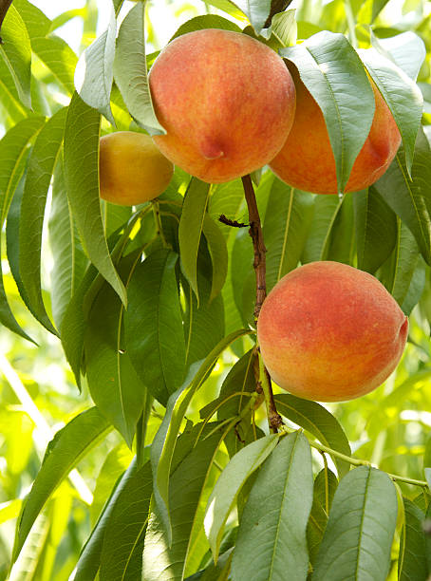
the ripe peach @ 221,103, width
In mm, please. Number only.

71

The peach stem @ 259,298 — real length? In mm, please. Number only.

140

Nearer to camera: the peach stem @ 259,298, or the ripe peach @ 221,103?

ripe peach

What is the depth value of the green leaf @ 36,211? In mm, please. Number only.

625

